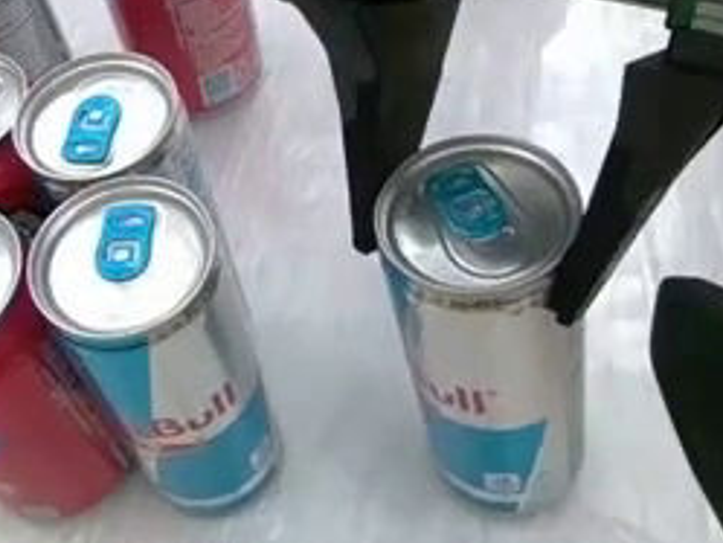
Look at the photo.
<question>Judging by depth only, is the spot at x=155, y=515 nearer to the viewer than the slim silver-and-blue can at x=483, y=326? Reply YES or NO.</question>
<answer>NO</answer>
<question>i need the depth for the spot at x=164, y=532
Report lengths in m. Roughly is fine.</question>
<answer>0.34 metres</answer>
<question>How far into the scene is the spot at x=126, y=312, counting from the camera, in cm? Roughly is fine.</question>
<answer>24 centimetres</answer>
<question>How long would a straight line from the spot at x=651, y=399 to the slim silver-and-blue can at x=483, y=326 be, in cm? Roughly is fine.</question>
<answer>14 centimetres</answer>
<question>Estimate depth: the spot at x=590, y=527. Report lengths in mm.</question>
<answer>339 millimetres</answer>
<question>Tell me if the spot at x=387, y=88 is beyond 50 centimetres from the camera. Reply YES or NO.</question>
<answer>NO</answer>
